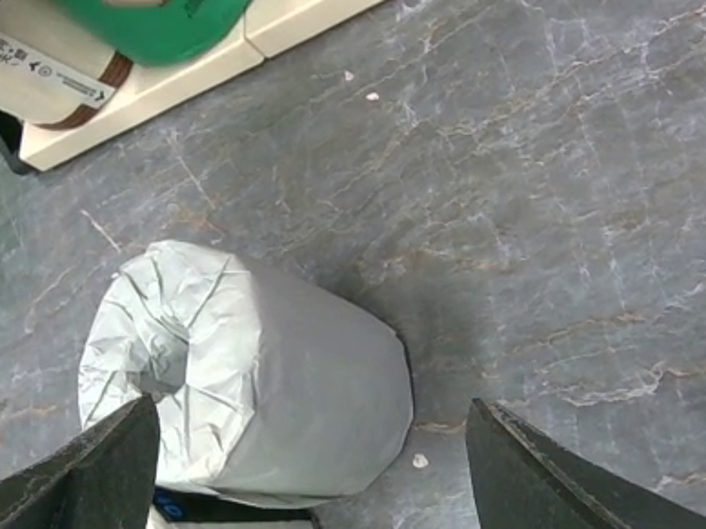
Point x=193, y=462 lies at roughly 25 centimetres from the camera.
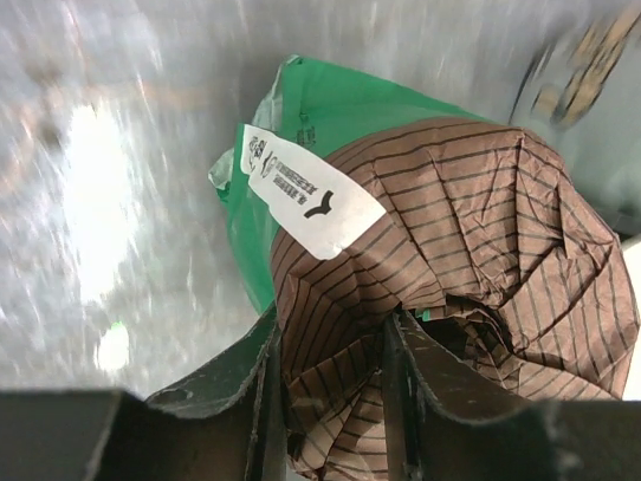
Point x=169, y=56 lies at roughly 22 centimetres from the camera.
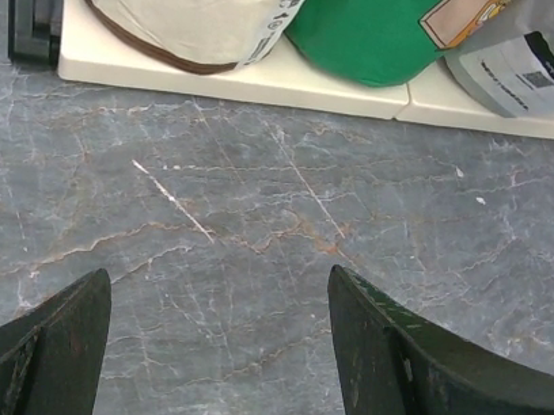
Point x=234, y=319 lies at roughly 30 centimetres from the camera.
